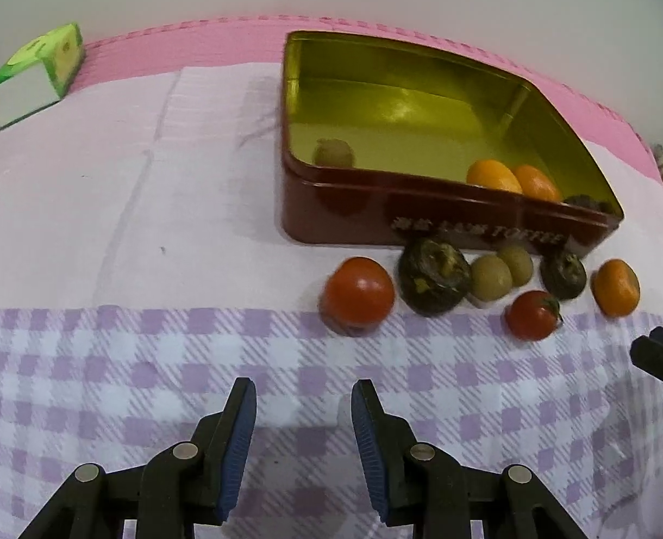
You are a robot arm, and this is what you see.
the surface at (x=449, y=135)/the surface at (x=97, y=382) closer to camera ... The surface at (x=97, y=382)
measured distance the surface at (x=97, y=382) to the surface at (x=429, y=124) ... 28.7 centimetres
distance from camera to the surface at (x=529, y=74) ... 38.4 centimetres
the surface at (x=429, y=124) z distance from camera ... 25.0 centimetres
the surface at (x=554, y=243) depth ... 18.8 centimetres
farther target (the surface at (x=523, y=276), the surface at (x=333, y=38)) ... The surface at (x=333, y=38)
